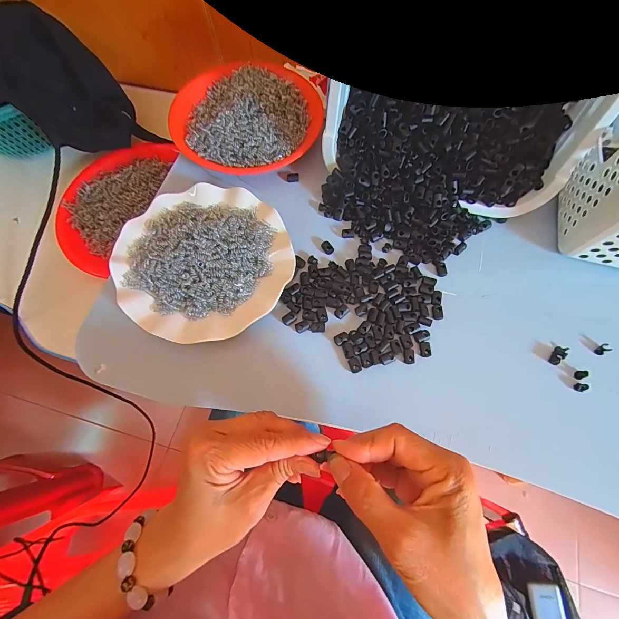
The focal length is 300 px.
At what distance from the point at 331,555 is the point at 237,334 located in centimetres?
26.8

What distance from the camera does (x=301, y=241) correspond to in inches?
13.75

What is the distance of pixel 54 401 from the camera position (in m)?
1.509

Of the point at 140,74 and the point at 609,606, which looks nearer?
the point at 140,74

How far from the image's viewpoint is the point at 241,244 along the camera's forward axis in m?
0.320

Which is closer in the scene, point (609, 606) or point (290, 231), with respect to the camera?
point (290, 231)

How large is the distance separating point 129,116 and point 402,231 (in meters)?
0.427

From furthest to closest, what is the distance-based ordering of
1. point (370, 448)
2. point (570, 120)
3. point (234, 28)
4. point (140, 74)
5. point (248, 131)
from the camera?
point (140, 74), point (234, 28), point (248, 131), point (570, 120), point (370, 448)

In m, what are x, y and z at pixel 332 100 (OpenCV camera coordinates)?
(0.023, -0.210, 0.298)

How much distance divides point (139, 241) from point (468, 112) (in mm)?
372

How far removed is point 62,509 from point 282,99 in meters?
1.001

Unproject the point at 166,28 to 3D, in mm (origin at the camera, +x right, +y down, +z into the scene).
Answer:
(-212, -416, 437)

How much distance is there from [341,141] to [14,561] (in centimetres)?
78.3

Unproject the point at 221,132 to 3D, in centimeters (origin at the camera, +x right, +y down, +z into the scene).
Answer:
(-10.8, -21.8, 36.3)

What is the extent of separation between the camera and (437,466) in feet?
0.595

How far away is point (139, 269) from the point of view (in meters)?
0.307

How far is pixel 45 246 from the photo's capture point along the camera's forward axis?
1.223ft

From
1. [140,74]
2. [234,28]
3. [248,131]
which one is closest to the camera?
[248,131]

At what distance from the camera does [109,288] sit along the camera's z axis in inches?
12.17

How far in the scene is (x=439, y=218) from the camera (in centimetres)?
33.9

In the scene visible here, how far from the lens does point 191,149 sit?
1.185 feet

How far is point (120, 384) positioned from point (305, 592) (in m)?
0.273

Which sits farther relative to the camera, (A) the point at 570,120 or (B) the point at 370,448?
(A) the point at 570,120
